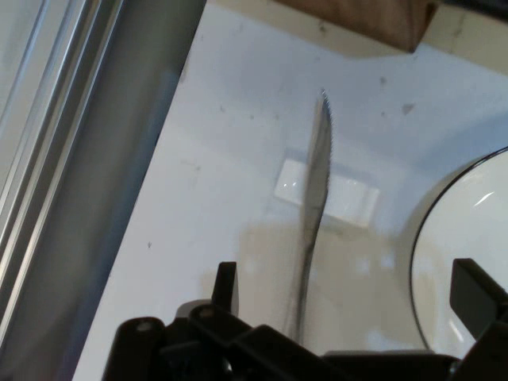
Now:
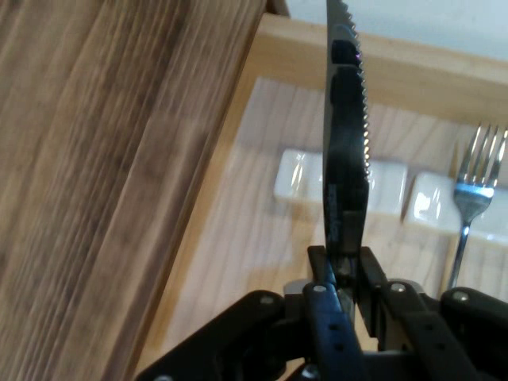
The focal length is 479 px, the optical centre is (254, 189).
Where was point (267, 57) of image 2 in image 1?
out of view
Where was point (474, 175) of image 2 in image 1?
out of view
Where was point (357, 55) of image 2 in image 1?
moved
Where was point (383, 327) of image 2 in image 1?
on the gripper
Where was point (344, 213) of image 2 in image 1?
moved
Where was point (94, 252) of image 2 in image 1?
out of view
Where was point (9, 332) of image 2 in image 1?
out of view
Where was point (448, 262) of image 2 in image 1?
out of view
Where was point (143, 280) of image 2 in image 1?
out of view
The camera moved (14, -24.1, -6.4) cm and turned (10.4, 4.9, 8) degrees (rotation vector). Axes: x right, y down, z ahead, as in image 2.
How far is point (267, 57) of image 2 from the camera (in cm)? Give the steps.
Same point in image 1: out of view, so can't triangulate
Depth by eye ~ 39.9 cm
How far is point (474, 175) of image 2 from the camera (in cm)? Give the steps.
Same point in image 1: out of view, so can't triangulate
Depth by eye ~ 36.2 cm
